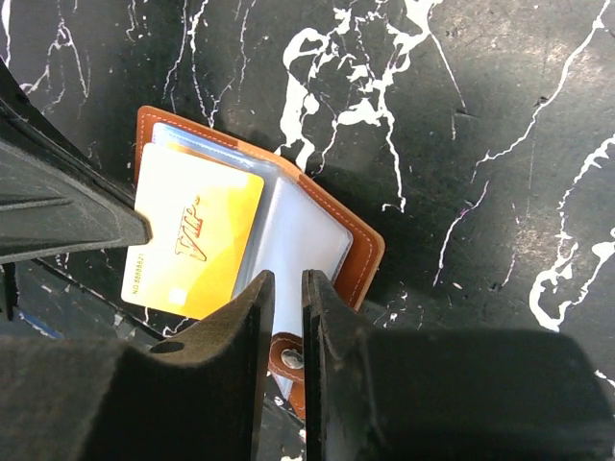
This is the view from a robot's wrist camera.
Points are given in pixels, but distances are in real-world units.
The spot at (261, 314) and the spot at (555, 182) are 0.126 m apart.
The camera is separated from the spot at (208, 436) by 0.052 m.
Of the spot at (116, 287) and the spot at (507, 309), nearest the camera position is the spot at (507, 309).
